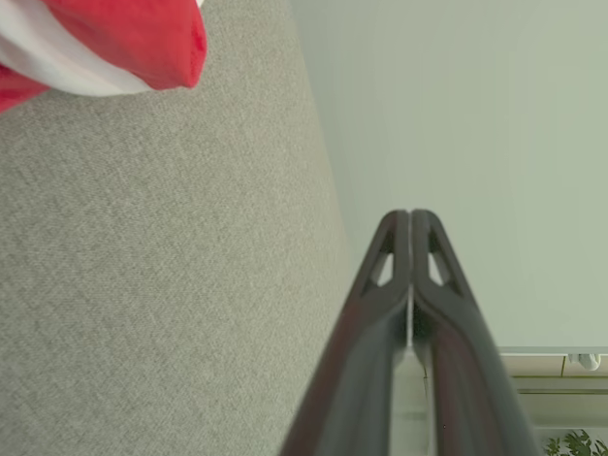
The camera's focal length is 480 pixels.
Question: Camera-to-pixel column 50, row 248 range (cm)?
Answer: 16.4 centimeters

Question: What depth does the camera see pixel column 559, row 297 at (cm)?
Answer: 89.5 centimeters

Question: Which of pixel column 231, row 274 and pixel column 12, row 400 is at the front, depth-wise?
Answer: pixel column 12, row 400

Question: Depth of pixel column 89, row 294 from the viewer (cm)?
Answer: 17.9 centimeters

